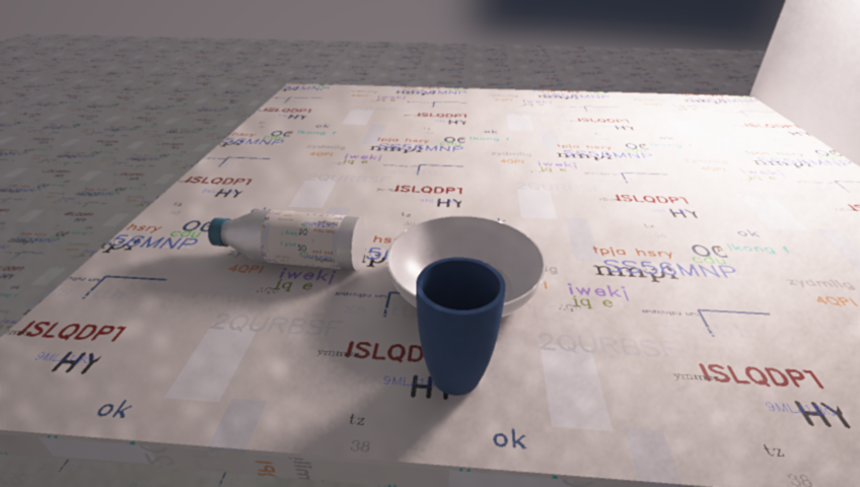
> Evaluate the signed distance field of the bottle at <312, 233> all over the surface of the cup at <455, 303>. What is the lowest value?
13 cm.
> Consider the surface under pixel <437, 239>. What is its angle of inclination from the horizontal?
52°.
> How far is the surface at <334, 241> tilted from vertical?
35°.
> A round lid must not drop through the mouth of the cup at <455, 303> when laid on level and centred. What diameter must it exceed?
5 cm.
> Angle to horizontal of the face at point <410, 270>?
40°.
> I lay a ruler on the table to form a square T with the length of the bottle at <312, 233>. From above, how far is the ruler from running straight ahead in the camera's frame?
8°.
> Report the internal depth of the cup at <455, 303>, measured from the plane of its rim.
9 cm.
